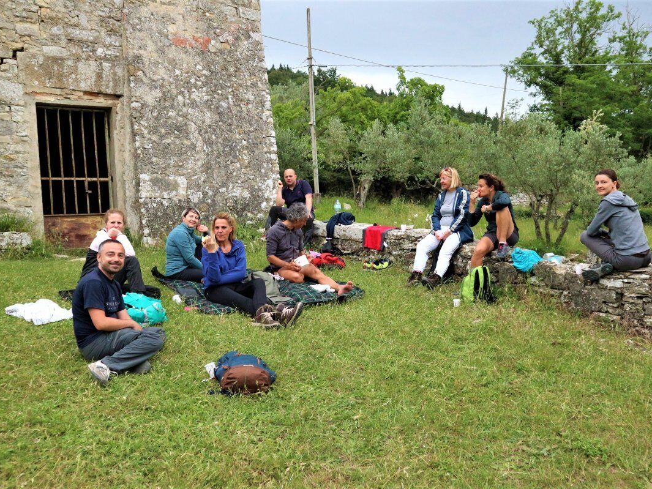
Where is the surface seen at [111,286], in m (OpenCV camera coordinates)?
(-1.62, 0.32, 3.66)

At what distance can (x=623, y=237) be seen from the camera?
490 cm

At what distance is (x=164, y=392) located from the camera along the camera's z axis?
11.0ft

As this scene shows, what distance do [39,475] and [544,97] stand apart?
34.7m

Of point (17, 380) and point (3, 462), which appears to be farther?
point (17, 380)

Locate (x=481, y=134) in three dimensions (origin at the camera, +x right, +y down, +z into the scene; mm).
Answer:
(5491, -3868, 16984)

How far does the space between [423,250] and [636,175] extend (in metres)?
14.2

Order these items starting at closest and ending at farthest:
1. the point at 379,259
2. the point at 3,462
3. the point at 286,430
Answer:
the point at 3,462, the point at 286,430, the point at 379,259

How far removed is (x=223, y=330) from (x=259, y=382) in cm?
125

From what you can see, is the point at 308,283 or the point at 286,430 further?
the point at 308,283

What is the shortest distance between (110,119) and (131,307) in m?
5.77

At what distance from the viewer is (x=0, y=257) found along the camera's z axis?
7.31 m

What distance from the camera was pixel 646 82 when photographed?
28.9 metres

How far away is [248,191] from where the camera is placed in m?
10.0

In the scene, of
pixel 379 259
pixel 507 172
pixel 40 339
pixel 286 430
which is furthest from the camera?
pixel 507 172

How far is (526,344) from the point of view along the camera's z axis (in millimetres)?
4431

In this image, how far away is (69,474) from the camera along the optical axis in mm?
2500

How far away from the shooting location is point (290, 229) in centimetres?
641

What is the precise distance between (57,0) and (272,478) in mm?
8904

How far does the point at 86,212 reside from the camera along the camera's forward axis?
9.34 m

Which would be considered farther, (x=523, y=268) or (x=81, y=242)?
(x=81, y=242)

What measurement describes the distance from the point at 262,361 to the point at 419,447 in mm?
1407

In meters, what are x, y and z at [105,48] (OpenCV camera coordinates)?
(-3.96, -3.53, 8.68)
